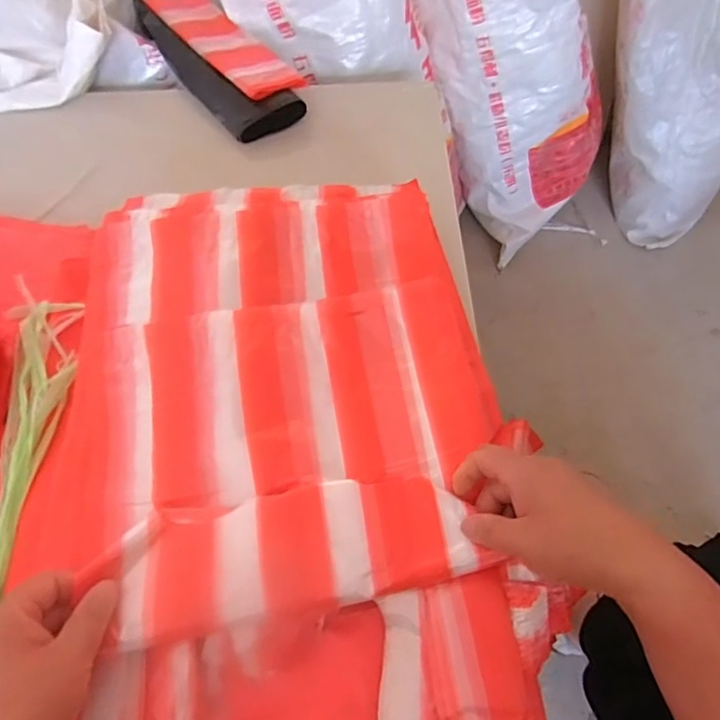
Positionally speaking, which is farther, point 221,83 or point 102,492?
point 221,83

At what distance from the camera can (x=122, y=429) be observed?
456 millimetres

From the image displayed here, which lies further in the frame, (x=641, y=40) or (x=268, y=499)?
(x=641, y=40)

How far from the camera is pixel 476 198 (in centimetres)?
103.8

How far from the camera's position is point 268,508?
0.399 metres

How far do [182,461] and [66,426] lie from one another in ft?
0.364

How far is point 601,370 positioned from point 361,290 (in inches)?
25.80

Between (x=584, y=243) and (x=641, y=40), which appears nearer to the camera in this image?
(x=641, y=40)

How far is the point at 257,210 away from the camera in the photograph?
513mm

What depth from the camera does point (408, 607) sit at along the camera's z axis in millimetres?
404

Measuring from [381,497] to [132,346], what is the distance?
0.238 m

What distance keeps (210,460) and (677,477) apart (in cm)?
80.6

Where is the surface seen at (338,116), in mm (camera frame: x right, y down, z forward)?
(-23, -314, 708)

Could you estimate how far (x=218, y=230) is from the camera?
19.86 inches

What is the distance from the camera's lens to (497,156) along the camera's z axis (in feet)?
3.100

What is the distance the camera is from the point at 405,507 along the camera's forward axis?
1.338ft

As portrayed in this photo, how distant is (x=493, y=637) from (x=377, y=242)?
1.108ft

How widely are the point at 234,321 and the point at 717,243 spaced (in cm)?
105.5

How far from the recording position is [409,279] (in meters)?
0.493

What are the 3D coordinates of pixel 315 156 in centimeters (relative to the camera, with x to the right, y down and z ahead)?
(-5.3, -26.4, 71.8)

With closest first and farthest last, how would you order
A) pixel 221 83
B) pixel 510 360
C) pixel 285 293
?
pixel 285 293 < pixel 221 83 < pixel 510 360

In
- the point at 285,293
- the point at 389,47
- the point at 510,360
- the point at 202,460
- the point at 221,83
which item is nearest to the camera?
the point at 202,460

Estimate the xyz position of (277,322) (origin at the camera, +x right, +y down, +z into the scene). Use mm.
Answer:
(-66, -33, 478)
